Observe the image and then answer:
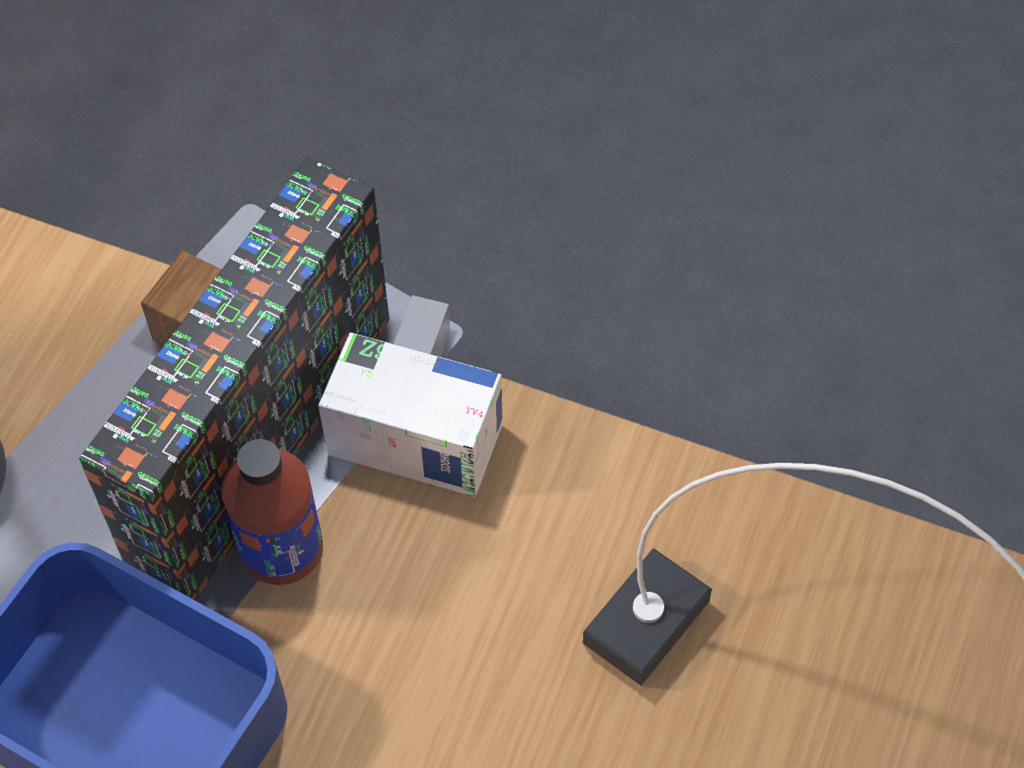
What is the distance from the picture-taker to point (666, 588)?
4.634ft

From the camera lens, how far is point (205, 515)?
4.538 feet

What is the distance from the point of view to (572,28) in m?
2.81

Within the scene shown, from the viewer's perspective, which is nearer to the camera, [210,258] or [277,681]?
[277,681]

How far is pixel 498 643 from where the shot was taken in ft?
4.66

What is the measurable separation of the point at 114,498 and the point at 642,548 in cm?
37.4

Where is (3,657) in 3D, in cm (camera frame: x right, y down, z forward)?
(-36.8, 19.8, 138.6)

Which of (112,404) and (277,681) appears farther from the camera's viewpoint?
(112,404)

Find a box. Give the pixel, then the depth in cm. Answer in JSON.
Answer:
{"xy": [412, 414], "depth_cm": 142.7}

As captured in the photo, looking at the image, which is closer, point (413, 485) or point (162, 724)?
point (162, 724)

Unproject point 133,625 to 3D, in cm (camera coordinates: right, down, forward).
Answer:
(-28.2, 18.0, 142.5)

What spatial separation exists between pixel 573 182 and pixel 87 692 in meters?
1.42

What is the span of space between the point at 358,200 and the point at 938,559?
51.4 cm

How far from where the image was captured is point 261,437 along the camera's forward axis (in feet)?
4.65

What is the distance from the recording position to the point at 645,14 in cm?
282.3

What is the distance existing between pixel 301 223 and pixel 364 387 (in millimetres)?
136

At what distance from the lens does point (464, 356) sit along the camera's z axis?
252.6cm

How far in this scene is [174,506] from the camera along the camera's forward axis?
1.32 metres
